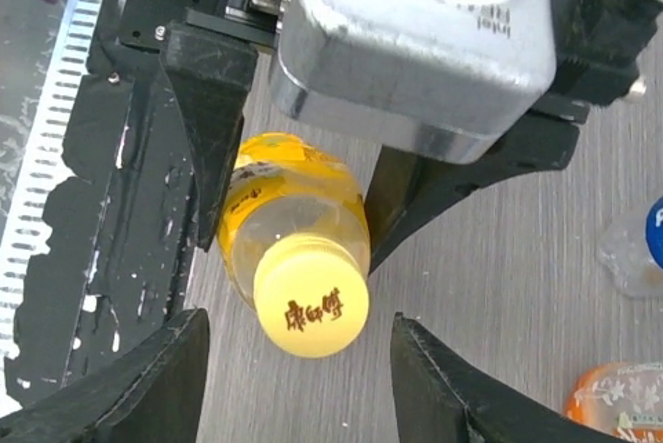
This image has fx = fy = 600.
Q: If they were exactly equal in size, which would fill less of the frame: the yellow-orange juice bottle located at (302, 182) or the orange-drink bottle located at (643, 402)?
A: the orange-drink bottle
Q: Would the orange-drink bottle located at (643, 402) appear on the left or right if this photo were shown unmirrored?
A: right
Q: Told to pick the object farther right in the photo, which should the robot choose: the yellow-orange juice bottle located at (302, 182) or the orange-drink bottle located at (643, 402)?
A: the orange-drink bottle
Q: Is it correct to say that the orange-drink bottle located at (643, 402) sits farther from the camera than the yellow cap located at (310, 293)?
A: yes
